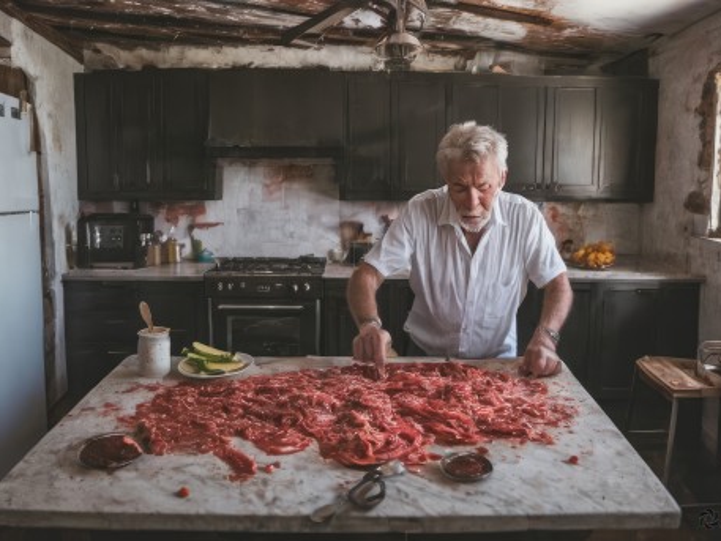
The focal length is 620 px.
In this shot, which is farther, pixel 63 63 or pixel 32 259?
pixel 63 63

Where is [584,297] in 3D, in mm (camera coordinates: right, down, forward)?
(1631, 195, 4505)

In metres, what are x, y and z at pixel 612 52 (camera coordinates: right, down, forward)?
(2.13, -1.83, 5.21)

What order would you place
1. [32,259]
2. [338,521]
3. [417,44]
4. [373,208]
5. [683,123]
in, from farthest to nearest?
[373,208] → [683,123] → [32,259] → [417,44] → [338,521]

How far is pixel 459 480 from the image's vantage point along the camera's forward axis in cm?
151

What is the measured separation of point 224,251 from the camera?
5419 mm

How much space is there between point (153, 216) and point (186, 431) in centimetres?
385

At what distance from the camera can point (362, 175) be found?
4.98 m

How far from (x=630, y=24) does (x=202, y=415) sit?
4.04 metres

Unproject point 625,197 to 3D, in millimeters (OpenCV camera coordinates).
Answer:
(2157, -591, 5033)

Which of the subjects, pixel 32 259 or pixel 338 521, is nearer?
pixel 338 521

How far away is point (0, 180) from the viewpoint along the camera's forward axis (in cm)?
334

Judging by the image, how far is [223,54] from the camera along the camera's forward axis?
5.27 metres

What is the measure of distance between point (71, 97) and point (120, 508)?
4376 mm

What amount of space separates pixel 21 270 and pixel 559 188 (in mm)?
3880

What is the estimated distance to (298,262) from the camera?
5144mm

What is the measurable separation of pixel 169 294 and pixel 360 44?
8.38ft

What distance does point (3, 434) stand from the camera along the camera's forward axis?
11.1ft

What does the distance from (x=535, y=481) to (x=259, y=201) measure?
13.9ft

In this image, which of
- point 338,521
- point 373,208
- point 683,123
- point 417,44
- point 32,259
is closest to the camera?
point 338,521

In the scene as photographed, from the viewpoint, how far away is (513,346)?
2879 millimetres

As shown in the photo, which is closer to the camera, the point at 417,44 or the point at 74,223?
the point at 417,44

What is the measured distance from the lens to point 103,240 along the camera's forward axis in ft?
16.3
